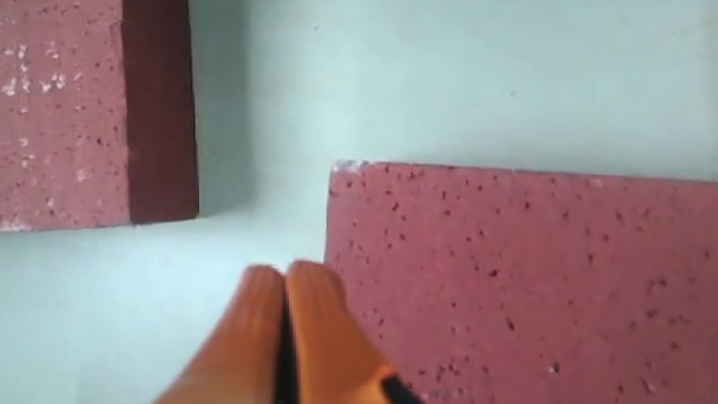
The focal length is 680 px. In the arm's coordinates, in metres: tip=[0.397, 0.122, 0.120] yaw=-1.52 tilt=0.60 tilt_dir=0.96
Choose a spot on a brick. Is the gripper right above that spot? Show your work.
Brick: at (552, 307)
Spot straight below the gripper: (429, 243)
Offset right in the picture: about 0.033 m
Offset up in the picture: about -0.014 m
Picture right, in the arm's axes = (cos(yaw), sin(yaw)) = (cos(-1.52), sin(-1.52)) = (0.051, -0.999)
Picture up, in the arm's axes = (-sin(yaw), cos(yaw)) = (0.999, 0.051)
Move = offset right * picture right + offset up * picture up = 0.033 * (0.051, -0.999) + (-0.014) * (0.999, 0.051) = (-0.012, -0.034) m
Target = tip + move = (0.397, 0.122) + (-0.012, -0.034) = (0.385, 0.088) m
Distance to move = sqrt((-0.012)^2 + (-0.034)^2) = 0.036 m
Lined up (within 0.02 m)? 0.036 >= 0.02, so no
